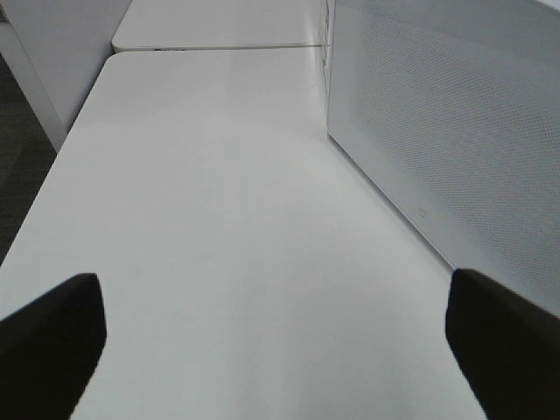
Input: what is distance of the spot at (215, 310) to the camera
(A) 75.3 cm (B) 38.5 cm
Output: B
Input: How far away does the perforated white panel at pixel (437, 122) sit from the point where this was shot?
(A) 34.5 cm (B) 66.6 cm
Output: A
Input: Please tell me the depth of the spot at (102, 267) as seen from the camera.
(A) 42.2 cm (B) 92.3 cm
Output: A
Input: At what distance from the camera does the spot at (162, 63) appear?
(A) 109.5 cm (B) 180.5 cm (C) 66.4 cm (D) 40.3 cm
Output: C
